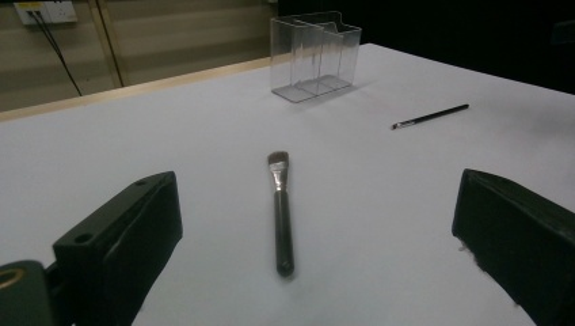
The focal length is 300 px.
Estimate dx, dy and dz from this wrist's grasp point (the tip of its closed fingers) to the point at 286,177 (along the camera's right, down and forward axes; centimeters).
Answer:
(-1.1, 0.5, 15.6)

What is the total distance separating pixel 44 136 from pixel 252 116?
0.229 metres

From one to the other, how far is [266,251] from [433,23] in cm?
92.4

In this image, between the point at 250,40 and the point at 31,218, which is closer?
the point at 31,218

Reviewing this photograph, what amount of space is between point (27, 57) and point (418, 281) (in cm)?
147.7

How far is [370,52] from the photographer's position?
0.624 metres

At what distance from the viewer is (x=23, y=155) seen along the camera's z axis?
11.28 inches

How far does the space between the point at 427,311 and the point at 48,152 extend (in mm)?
359

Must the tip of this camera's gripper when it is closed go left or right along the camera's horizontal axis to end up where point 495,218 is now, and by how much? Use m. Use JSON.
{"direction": "right", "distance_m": 0.044}

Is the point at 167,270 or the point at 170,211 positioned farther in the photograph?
the point at 167,270

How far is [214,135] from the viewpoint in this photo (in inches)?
13.05

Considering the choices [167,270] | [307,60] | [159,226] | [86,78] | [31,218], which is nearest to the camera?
[159,226]

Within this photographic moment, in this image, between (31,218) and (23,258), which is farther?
(31,218)

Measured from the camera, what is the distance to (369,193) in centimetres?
26.1

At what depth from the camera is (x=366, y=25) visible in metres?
1.052

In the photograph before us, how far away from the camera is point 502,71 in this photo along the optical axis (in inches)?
29.96

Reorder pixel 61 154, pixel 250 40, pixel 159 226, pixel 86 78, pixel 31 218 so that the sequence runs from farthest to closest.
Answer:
1. pixel 250 40
2. pixel 86 78
3. pixel 61 154
4. pixel 31 218
5. pixel 159 226

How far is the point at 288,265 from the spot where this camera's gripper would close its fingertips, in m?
0.097

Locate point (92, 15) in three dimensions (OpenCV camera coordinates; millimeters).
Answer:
(-788, -597, 1179)

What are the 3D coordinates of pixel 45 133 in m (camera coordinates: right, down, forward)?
(-0.266, -0.033, 0.320)

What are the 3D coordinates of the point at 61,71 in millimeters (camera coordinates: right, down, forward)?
(-919, -374, 1186)

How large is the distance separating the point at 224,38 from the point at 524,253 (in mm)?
1693

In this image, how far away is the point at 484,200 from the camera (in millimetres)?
78

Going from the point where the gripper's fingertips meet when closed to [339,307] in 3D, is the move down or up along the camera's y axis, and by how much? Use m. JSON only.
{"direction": "down", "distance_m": 0.079}

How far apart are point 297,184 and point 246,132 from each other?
0.106 metres

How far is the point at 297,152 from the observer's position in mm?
310

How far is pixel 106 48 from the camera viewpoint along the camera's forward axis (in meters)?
1.263
